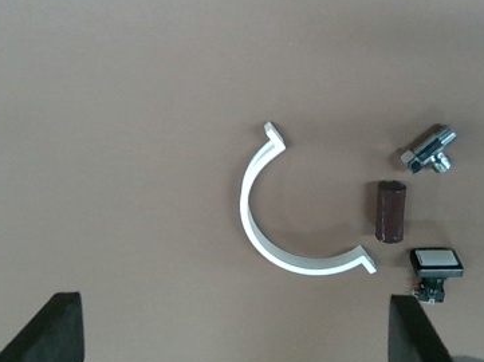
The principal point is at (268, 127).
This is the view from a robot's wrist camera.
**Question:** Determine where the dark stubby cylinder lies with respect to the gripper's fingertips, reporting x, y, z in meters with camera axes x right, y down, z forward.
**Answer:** [0.138, 0.002, 0.377]

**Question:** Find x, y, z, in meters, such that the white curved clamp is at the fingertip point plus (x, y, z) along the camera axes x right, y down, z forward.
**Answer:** [0.109, 0.078, 0.401]

